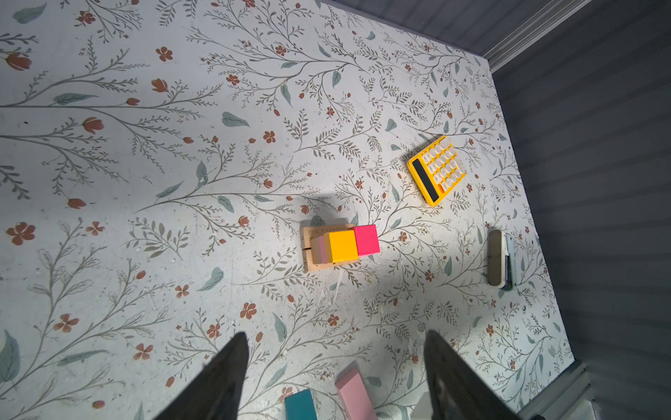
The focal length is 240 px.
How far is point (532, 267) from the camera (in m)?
0.522
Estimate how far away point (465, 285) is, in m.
0.418
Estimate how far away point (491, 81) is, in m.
0.611
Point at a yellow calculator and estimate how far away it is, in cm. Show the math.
Position in the image: (437, 168)
Opposite edges: (424, 149), (450, 190)
Span in the image = √((450 - 424)² + (190 - 149)²) = 49 px
Physical span ≈ 8.6 cm
Distance = focal length × physical span / span in the image = 240 × 8.6 / 49 = 42.1 cm
